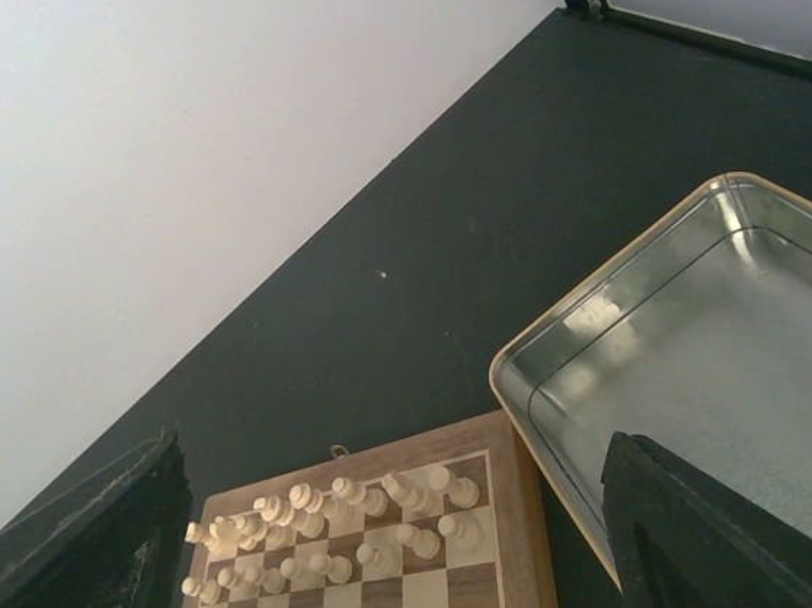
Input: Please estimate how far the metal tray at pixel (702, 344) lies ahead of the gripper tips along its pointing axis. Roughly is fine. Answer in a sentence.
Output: The fingertips would come level with the metal tray after a forward move of 20 cm.
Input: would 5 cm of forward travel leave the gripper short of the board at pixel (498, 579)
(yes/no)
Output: Yes
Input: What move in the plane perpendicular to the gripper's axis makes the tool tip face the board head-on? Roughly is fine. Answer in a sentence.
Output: Lining the jaws up with the board requires a translation of 6 cm to the right and 20 cm down.
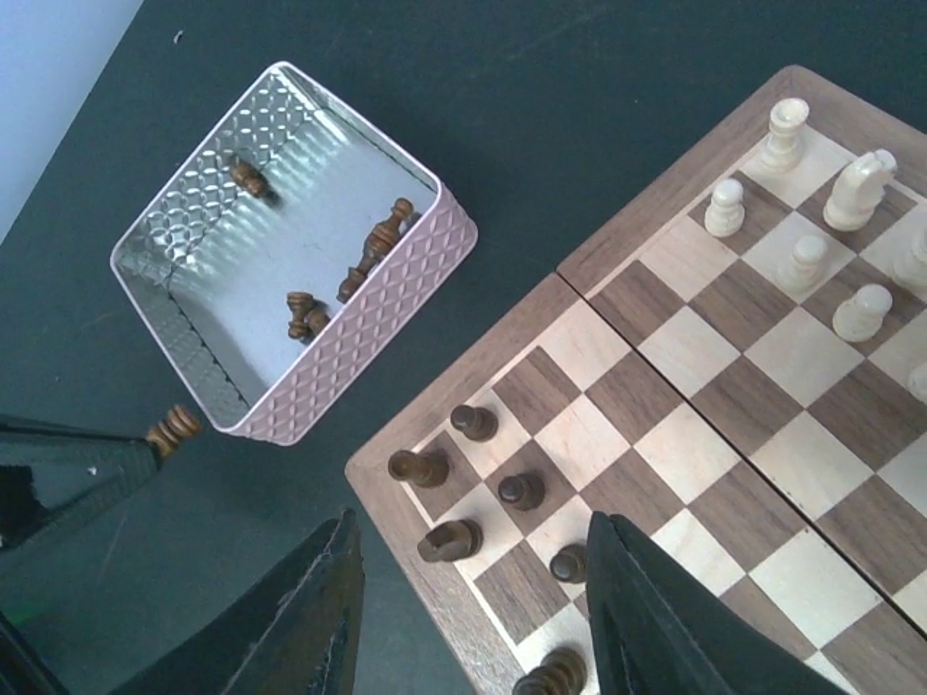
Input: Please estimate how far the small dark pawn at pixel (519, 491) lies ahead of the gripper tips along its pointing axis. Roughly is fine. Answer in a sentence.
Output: The fingertips would come level with the small dark pawn at pixel (519, 491) after a forward move of 10 cm.
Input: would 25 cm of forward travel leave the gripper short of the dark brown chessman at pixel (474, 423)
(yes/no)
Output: No
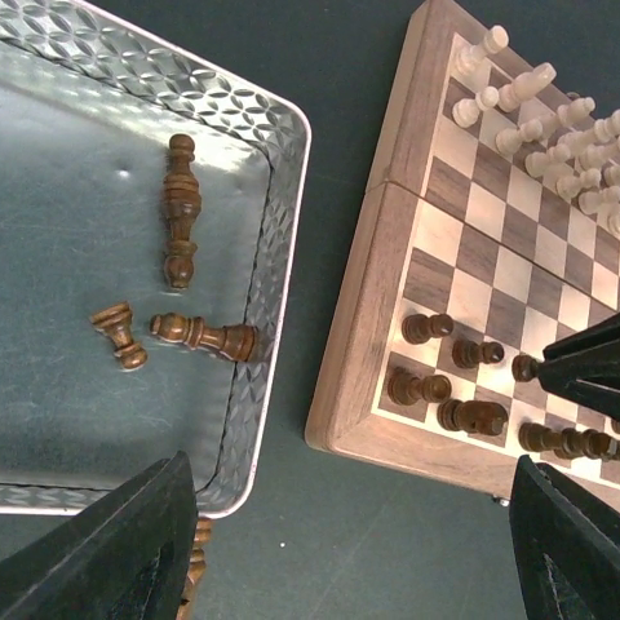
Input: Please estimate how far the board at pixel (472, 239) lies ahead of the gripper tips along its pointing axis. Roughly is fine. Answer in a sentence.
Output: The fingertips would come level with the board after a forward move of 22 cm.
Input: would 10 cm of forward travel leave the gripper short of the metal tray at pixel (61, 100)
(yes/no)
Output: Yes
